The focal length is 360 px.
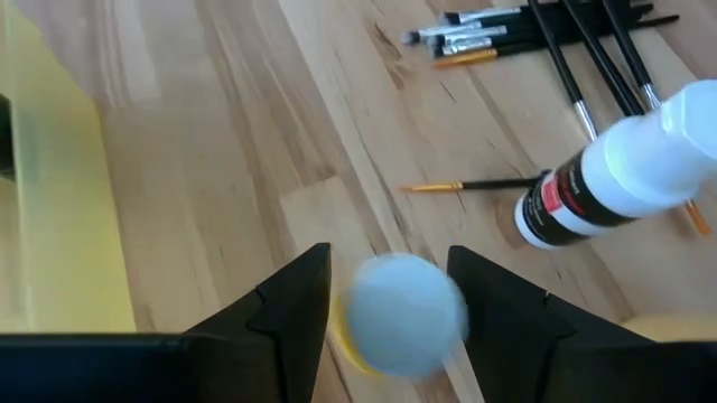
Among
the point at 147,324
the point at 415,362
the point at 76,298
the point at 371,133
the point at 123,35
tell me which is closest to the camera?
the point at 415,362

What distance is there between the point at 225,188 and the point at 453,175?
0.12 metres

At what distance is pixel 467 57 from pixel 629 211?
137 mm

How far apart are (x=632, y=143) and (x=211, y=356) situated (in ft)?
0.43

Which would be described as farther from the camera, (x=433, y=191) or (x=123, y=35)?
(x=123, y=35)

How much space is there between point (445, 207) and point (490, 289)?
11.7 centimetres

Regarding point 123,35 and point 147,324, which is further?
point 123,35

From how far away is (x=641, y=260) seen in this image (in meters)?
0.19

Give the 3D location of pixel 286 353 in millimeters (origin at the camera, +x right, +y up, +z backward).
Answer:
(-13, -25, -61)

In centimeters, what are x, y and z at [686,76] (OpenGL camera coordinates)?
(20.2, 8.0, -22.4)

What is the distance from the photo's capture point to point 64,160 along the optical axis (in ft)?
0.51

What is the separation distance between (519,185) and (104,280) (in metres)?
0.21

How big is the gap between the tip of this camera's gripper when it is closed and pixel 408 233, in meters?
0.08

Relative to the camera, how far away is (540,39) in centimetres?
22.6

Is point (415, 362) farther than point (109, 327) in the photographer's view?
No

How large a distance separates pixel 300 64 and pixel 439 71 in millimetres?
85

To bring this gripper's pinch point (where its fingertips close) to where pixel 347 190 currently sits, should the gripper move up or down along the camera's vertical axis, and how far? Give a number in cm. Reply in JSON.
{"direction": "up", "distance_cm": 2.7}

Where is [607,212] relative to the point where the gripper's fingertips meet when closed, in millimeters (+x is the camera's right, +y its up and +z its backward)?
(80, 16, -22)

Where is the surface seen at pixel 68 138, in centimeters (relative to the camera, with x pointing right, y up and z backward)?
(-13.4, 3.1, -16.5)

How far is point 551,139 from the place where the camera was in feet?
0.68

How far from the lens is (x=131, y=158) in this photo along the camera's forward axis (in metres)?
0.20

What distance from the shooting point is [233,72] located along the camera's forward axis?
0.22m

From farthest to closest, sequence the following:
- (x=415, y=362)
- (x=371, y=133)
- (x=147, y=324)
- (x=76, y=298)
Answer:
(x=371, y=133) > (x=147, y=324) > (x=76, y=298) > (x=415, y=362)

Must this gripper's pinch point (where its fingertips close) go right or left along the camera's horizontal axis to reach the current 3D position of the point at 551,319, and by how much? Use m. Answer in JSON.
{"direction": "right", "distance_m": 0.023}

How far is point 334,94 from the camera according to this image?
21.6 centimetres

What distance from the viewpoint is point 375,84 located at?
0.716 ft

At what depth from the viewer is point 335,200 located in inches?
7.63
